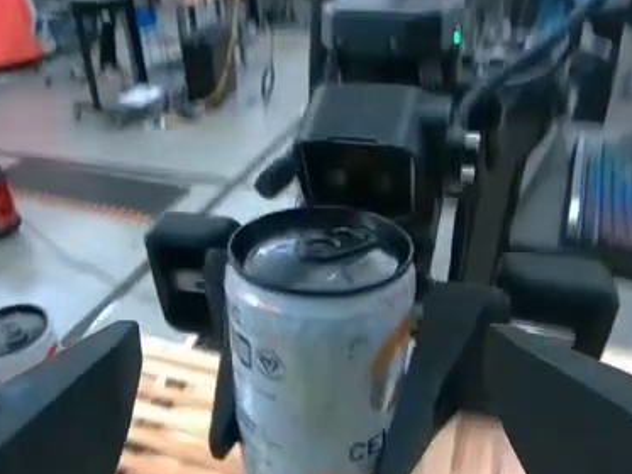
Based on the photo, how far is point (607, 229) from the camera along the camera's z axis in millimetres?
908

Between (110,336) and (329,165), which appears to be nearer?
(110,336)

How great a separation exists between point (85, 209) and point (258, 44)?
370.0 cm

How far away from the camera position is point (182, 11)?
481.6 cm

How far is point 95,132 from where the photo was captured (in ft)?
13.556

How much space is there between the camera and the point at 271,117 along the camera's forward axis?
436.0 centimetres

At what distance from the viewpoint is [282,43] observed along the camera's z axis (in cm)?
615.4

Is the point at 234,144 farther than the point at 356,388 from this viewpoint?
Yes

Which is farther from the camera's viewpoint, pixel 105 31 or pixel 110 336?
pixel 105 31

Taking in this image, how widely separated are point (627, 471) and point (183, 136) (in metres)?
4.194

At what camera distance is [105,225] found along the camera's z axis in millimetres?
2901

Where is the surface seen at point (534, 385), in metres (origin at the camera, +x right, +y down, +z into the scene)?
(0.035, 0.024, 0.092)

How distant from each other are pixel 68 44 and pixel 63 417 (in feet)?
20.238

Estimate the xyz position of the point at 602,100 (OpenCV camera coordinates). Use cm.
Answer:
(81.6, -39.0, 165.9)

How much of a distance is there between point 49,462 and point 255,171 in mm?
3447

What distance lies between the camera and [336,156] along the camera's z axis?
8.14 inches

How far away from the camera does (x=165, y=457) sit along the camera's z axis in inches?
17.82

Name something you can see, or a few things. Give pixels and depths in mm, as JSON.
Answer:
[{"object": "can", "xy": [321, 363], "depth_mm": 147}]
